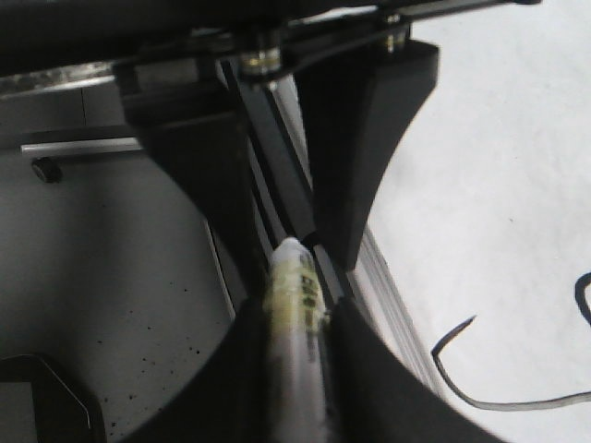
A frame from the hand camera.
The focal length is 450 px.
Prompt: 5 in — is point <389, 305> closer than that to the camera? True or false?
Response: False.

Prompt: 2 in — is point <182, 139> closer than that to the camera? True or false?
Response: False.

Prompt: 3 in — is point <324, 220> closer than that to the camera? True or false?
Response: False.

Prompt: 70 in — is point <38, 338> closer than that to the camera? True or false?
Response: True.

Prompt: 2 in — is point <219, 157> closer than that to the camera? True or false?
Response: False.

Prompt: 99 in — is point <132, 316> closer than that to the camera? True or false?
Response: True.

